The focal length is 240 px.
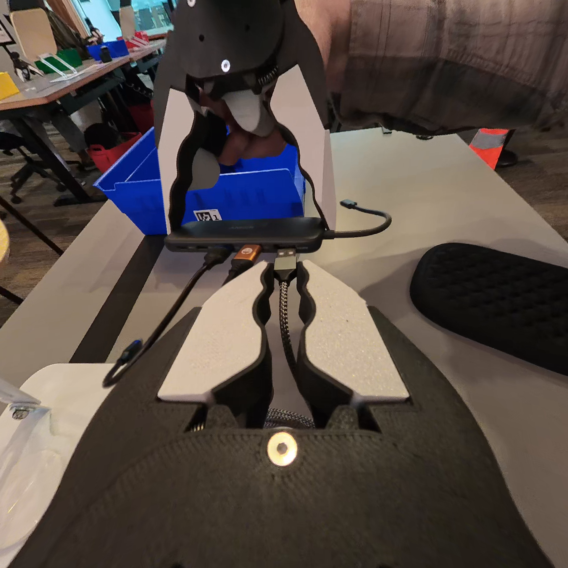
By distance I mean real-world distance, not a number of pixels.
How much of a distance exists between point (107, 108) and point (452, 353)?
3398 millimetres

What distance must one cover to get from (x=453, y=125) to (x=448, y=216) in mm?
141

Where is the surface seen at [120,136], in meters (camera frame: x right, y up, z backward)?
(-1.485, 1.339, -2.169)

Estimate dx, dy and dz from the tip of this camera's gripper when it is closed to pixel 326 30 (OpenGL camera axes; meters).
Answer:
(0.031, 0.182, -0.038)

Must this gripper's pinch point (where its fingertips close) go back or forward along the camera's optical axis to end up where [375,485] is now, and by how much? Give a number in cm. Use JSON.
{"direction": "back", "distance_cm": 9.9}

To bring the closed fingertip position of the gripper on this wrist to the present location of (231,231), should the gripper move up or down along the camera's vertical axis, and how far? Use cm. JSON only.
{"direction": "up", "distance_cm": 2.7}

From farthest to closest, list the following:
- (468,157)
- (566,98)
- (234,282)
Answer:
(468,157) → (566,98) → (234,282)

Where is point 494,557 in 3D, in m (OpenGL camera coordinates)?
(0.032, -0.042, -0.037)

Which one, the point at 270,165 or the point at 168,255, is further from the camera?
the point at 270,165

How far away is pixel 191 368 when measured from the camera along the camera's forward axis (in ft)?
0.229

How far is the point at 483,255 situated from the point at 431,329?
0.388ft

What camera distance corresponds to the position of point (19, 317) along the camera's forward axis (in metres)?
0.338

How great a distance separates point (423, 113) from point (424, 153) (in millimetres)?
287

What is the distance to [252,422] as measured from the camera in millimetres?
221

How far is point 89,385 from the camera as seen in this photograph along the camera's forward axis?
10.20 inches

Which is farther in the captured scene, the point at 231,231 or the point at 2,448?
the point at 2,448

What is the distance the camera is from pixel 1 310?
1375 millimetres

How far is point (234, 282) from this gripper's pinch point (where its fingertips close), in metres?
0.043

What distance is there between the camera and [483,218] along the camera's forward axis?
0.348m

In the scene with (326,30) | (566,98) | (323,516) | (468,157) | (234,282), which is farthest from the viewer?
(468,157)

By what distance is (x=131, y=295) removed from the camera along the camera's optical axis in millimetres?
338

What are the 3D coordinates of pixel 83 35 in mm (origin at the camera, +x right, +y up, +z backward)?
(-2427, 3008, -2890)

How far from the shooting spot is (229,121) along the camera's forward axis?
0.199 metres

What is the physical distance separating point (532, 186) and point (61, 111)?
317.0 centimetres

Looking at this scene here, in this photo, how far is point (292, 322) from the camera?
28.1 centimetres

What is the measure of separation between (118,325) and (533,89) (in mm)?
502

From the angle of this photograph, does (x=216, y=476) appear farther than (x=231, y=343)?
No
